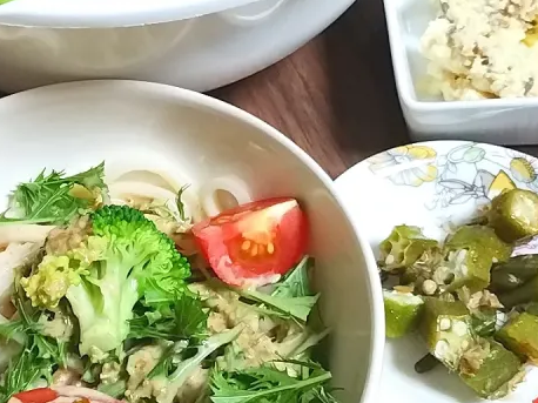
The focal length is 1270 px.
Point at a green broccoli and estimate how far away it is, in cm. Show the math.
Pixel: (109, 276)
Endpoints: (44, 307), (166, 235)
Size in the image = √((166 - 44)² + (307 - 235)²) = 142 px
Real size ≈ 5.2 cm
Distance = focal length × real size / size in the image = 1270 × 5.2 / 142 = 46.5 cm
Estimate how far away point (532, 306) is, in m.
0.482
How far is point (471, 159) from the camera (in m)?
0.525
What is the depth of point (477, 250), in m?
0.494
